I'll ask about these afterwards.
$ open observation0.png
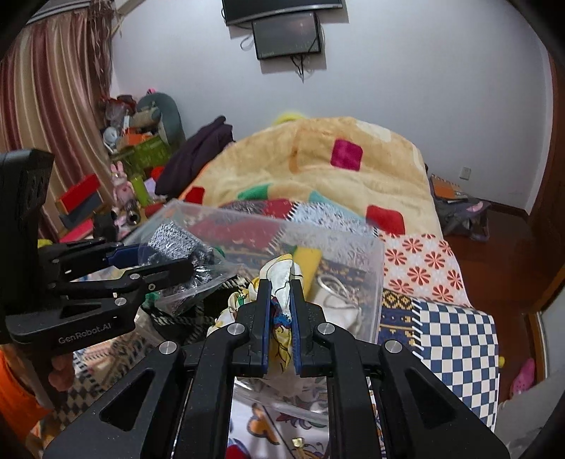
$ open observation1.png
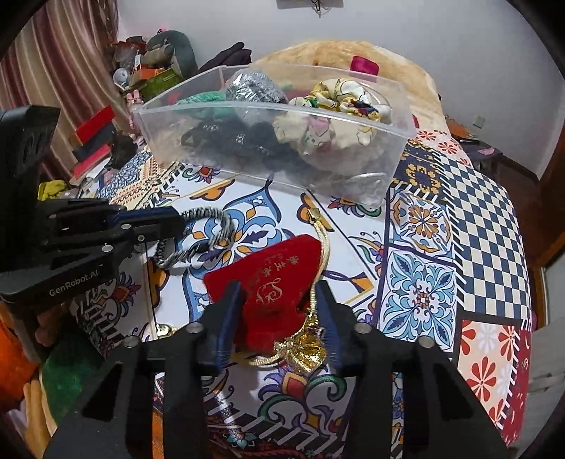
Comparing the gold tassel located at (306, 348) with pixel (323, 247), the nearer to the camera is the gold tassel located at (306, 348).
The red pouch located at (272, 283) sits 11.3 cm from the camera.
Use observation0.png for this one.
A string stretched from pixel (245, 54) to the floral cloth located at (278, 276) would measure 152.9 cm.
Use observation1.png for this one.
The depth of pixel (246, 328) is 10.3 cm.
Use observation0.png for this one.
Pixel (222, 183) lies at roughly 61.5 cm from the camera.
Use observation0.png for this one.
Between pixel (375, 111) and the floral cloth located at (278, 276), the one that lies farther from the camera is pixel (375, 111).
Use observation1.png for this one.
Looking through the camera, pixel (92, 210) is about 12.1 cm away.
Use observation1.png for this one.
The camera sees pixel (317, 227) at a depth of 15.6 cm.
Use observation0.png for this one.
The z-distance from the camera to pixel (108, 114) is 132.3 cm.
